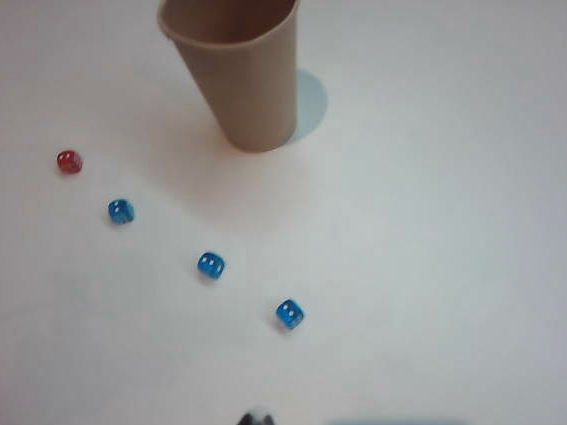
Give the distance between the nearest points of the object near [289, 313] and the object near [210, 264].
4.2 cm.
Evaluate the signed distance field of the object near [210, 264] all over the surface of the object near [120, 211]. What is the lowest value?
6.0 cm.
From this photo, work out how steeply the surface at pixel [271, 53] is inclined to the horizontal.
80°.
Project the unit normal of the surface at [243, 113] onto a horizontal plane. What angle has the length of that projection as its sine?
83°.
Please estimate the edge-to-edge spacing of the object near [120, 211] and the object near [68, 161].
5.0 cm.
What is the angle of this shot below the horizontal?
58°.
